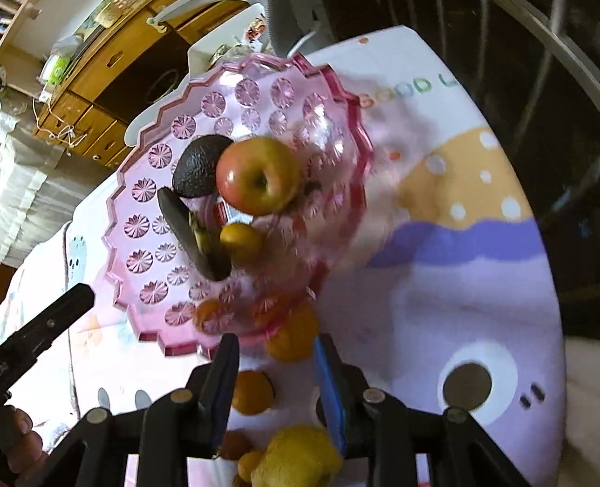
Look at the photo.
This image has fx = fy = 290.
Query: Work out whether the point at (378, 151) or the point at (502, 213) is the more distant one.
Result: point at (378, 151)
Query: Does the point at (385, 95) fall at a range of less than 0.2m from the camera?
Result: No
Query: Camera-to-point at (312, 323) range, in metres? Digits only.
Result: 0.196
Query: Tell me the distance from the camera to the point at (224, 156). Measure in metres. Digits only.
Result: 0.213
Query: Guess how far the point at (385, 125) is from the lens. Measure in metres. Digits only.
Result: 0.237
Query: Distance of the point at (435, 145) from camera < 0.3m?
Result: Yes
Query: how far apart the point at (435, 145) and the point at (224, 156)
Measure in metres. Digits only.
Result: 0.176
